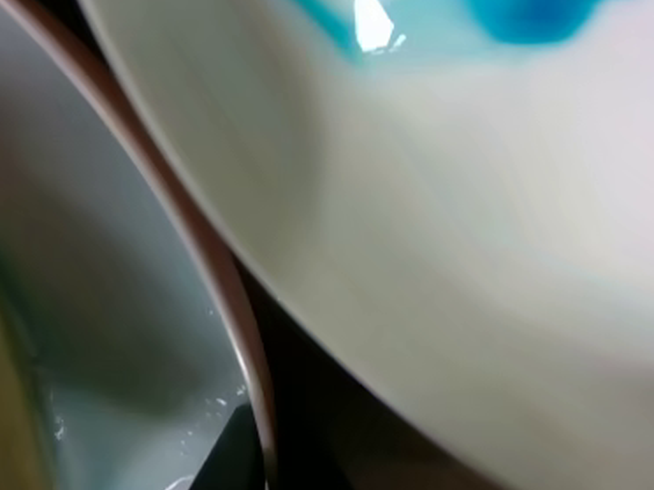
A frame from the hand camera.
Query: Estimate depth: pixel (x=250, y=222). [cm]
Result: around 9.5cm
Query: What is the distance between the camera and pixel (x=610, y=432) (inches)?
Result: around 3.6in
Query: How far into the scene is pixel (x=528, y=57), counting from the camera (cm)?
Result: around 7.3cm
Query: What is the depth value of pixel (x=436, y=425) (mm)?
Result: around 97mm
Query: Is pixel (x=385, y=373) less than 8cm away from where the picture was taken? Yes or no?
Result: no
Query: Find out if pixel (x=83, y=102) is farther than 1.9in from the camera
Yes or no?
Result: yes
